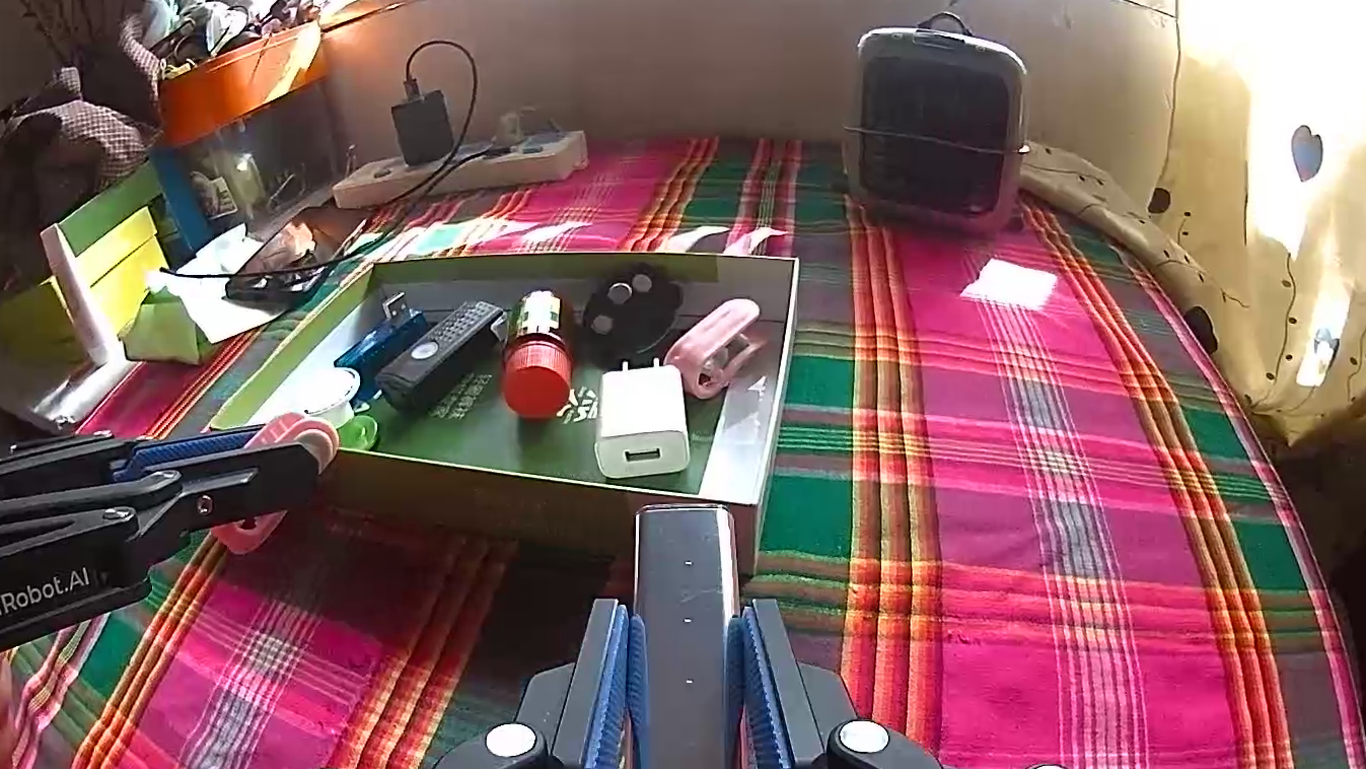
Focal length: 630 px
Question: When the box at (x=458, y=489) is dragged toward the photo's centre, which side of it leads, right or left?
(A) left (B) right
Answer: (B)

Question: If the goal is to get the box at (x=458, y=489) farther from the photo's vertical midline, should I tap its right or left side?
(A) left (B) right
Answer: (B)

